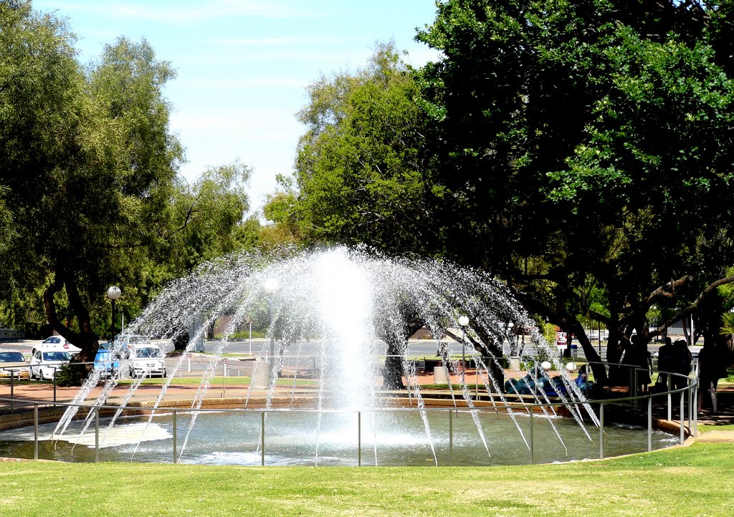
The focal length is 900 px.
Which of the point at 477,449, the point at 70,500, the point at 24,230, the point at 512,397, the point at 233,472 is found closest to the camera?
the point at 70,500

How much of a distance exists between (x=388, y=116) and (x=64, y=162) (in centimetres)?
1211

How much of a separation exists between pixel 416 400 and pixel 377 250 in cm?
666

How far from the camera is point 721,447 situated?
14.5 meters

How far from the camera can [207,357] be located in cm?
5534

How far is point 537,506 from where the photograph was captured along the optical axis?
9.43 m

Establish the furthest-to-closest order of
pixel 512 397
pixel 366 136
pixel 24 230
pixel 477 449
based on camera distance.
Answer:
pixel 366 136 → pixel 512 397 → pixel 24 230 → pixel 477 449

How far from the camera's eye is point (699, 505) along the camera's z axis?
370 inches

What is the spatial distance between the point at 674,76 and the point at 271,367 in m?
18.9

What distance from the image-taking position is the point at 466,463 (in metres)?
15.9

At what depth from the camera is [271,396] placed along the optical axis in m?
27.6

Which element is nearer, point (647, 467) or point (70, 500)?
point (70, 500)

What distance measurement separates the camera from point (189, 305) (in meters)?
41.7

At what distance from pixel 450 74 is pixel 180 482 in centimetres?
1567

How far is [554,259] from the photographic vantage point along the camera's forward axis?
32.4m

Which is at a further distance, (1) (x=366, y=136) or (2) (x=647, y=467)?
(1) (x=366, y=136)

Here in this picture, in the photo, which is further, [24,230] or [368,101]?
[368,101]

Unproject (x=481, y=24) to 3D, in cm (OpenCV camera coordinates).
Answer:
(291, -595, 2281)

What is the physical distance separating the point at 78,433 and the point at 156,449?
3.59 m

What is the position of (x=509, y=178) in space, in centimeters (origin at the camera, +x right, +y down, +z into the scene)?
(417, -234, 2628)

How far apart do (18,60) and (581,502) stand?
1780 cm

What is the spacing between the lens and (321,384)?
73.9 ft

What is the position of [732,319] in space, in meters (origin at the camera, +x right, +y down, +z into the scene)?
(10.81, 1.81, 26.55)
